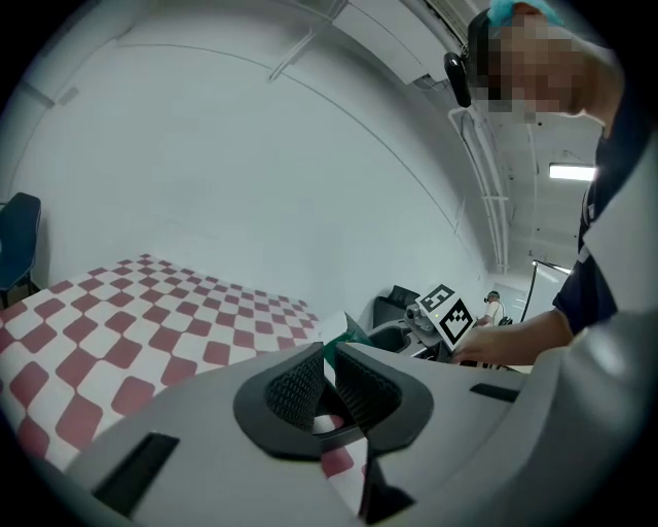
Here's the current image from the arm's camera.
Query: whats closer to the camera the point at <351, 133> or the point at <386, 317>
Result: The point at <351, 133>
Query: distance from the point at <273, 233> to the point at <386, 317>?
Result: 1063 millimetres
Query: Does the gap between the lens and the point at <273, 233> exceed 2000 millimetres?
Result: No
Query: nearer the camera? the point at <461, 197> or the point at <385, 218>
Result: The point at <385, 218>
